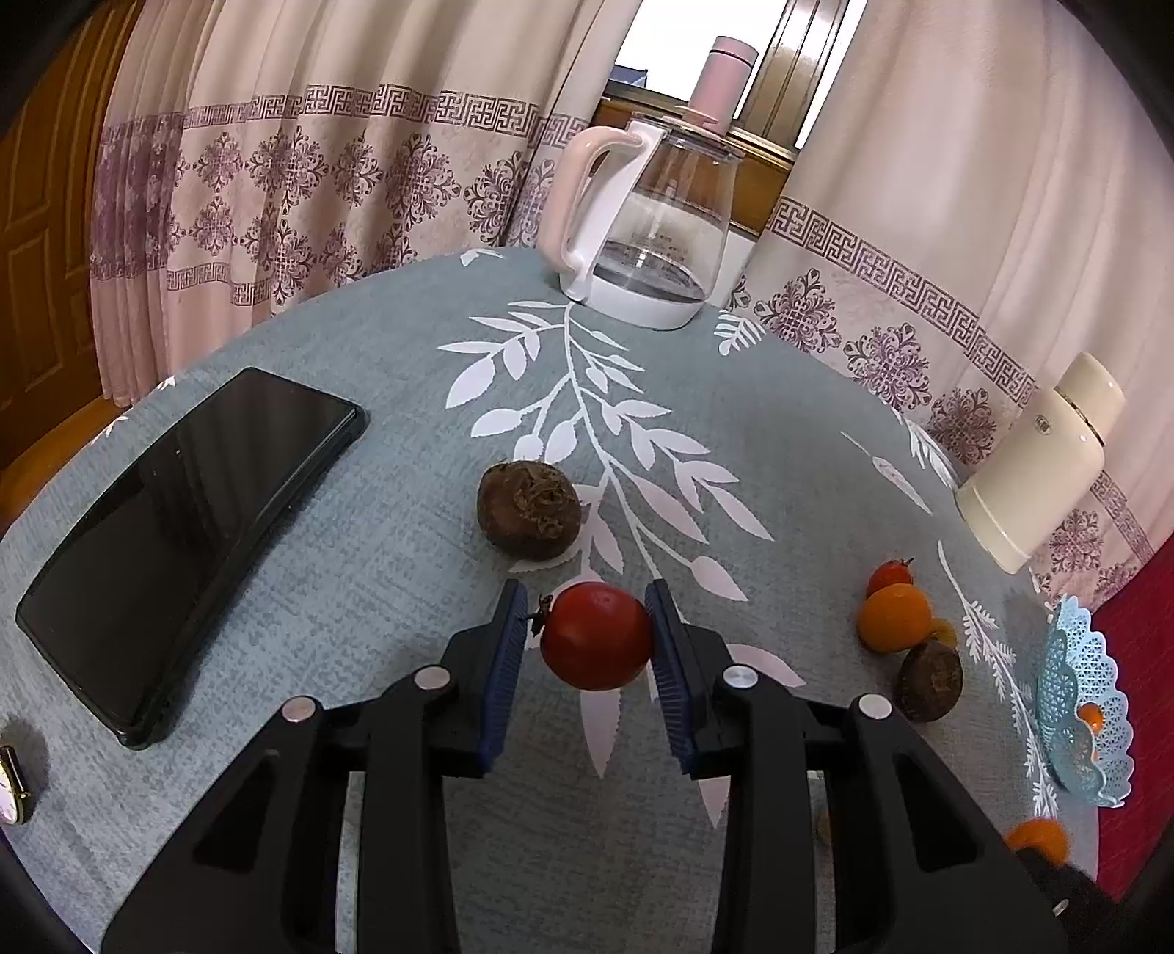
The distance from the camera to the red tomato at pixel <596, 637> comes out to 103 millimeters.
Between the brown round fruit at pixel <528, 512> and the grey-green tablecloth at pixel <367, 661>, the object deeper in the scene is the brown round fruit.
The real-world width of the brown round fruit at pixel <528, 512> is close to 39 millimeters.
